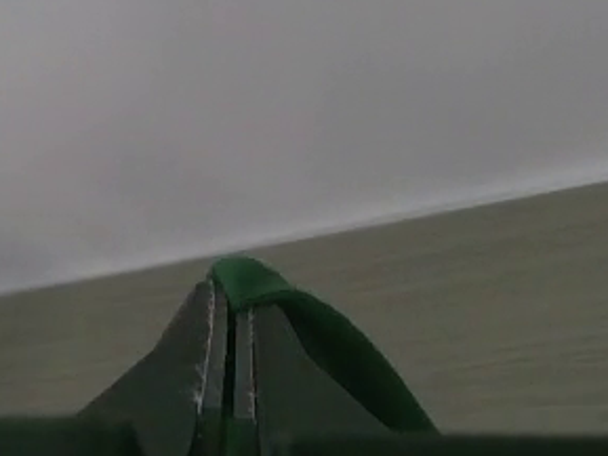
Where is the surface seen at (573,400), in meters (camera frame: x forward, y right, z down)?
(0.623, 0.197, 0.127)

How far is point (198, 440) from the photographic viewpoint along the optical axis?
0.263 feet

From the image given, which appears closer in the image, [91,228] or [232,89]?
[232,89]

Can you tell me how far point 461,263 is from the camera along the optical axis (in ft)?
2.408

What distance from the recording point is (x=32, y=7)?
2.038 ft

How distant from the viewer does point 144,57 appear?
65.6 centimetres

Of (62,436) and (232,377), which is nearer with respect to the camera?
(62,436)

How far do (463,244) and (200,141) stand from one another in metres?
0.252

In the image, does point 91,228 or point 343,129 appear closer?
point 343,129

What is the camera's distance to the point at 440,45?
62.5 centimetres

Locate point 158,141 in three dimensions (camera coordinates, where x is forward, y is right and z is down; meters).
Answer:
(0.739, -0.132, -0.078)

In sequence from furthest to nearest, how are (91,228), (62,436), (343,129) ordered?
1. (91,228)
2. (343,129)
3. (62,436)

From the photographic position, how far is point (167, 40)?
0.640 meters

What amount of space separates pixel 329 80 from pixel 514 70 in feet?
0.469

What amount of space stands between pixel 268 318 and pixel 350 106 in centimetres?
57.2

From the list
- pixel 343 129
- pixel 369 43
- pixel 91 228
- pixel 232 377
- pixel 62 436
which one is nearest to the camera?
pixel 62 436

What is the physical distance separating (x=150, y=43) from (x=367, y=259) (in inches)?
11.32

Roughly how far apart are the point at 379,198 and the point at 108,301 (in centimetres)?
33.0

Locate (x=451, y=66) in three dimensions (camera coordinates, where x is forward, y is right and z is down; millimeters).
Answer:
(642, 113, -125)

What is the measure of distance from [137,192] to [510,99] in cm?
36.0

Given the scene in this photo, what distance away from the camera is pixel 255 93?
0.680 m

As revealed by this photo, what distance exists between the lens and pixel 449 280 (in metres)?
0.730

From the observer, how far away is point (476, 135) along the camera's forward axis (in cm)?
70.0
